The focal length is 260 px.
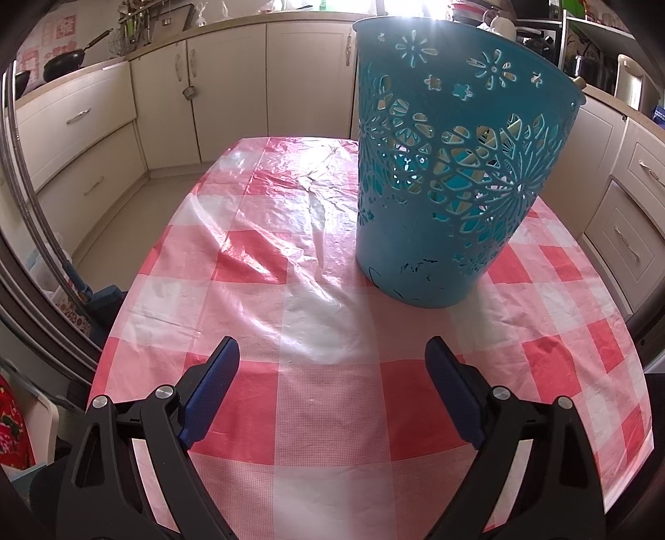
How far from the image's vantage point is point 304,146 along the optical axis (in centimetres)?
33.3

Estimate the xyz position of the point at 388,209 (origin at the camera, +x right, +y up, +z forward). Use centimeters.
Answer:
(3.0, 3.1, 12.7)

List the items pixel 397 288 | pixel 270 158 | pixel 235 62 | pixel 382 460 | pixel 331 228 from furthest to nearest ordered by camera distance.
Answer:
1. pixel 235 62
2. pixel 270 158
3. pixel 331 228
4. pixel 397 288
5. pixel 382 460

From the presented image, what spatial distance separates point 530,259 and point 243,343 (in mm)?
271

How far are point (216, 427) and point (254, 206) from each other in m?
0.188

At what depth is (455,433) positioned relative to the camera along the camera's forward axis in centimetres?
10.3

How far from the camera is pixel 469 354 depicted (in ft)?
0.449

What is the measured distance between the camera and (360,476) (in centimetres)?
8.9

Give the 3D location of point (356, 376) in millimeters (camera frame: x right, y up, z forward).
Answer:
(14, -57, 127)

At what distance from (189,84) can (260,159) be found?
3.260 feet

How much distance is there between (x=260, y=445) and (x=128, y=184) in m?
1.428

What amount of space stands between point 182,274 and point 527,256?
316mm

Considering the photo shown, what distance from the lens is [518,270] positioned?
19.2cm

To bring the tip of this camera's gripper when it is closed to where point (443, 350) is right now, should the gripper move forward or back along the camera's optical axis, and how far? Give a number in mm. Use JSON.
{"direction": "back", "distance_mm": 35}

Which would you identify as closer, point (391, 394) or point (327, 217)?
point (391, 394)

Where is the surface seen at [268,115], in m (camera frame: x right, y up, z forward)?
(-0.272, 0.677, 0.948)

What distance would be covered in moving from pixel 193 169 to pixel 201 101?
15.06 inches

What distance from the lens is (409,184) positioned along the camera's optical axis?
0.108 metres

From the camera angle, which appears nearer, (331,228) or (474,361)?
(474,361)

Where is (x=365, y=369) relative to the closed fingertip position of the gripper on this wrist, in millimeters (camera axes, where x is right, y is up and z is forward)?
(19, -19, 0)

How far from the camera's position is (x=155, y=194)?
3.411 ft

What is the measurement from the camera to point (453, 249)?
0.391ft

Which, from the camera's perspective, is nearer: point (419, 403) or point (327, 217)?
point (419, 403)

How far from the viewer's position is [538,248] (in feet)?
0.718

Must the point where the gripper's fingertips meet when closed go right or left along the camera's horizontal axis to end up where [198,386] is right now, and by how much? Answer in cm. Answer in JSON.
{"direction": "left", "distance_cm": 4.6}

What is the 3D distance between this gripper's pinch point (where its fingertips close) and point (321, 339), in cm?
1.4

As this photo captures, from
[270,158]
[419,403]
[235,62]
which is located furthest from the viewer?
[235,62]
